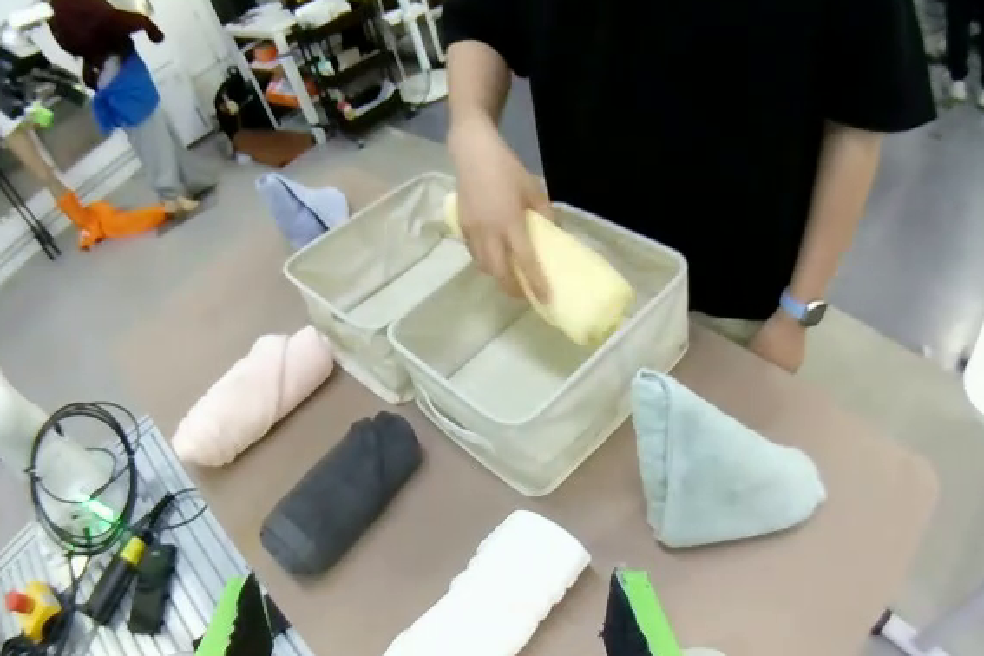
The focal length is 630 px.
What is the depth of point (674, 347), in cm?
68.0
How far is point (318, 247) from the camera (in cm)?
83.6
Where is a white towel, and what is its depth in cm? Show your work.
Pixel: (486, 618)
Edges: (449, 588), (520, 652)
Span in the image = √((520 - 449)² + (652 - 588)²) = 96 px
True span ≈ 8.7 cm
Depth = focal length · true span / span in the image = 630 · 8.7 / 96 = 57.1 cm
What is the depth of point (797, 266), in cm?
66.3
